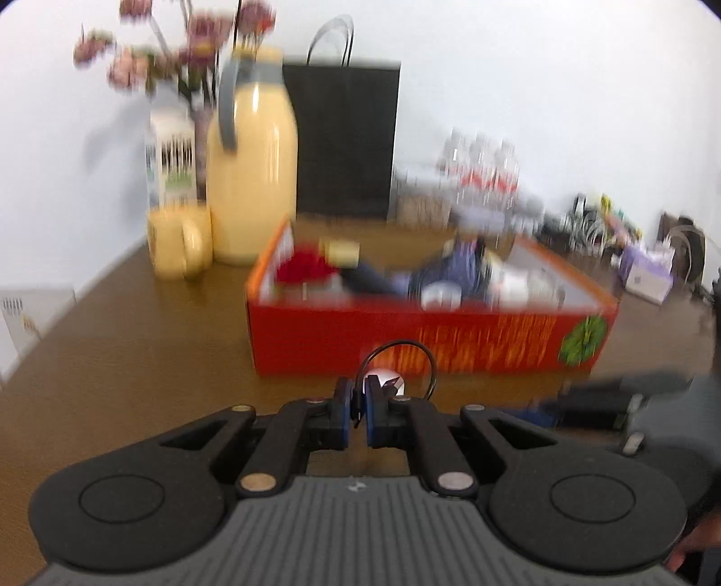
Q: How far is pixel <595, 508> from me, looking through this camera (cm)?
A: Estimated at 4.2 centimeters.
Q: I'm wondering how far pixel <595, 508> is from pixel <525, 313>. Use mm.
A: Best guess: 214 millimeters.
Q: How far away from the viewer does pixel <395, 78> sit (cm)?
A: 49.0 centimeters from the camera.
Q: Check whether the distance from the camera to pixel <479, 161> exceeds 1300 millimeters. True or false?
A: false
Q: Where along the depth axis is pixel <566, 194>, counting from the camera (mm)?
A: Somewhere near 754 millimeters.
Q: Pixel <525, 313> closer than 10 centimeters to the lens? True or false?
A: false
